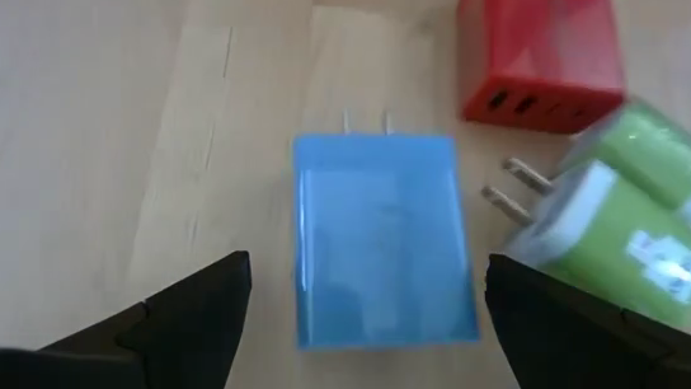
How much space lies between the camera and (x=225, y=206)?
12.9cm

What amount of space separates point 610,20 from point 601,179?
0.062 meters

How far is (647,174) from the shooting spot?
119 millimetres

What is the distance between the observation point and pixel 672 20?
181 millimetres

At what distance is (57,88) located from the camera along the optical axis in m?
0.134

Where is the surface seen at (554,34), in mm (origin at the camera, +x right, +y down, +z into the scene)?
(66, -51, 133)

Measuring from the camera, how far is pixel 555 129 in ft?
0.488

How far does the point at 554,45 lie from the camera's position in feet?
0.433

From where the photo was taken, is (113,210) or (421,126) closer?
(113,210)

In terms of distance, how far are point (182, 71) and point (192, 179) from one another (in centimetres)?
4.1

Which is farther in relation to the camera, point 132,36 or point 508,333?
point 132,36

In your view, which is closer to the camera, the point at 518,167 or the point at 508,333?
the point at 508,333

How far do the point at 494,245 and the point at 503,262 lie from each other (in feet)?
0.119

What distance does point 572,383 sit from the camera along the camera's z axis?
0.075 meters

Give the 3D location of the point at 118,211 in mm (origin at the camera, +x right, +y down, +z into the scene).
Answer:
(-70, 5, 124)

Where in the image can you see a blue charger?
[384, 238]

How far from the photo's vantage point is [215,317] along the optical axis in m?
0.081

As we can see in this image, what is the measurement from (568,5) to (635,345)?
0.383 ft
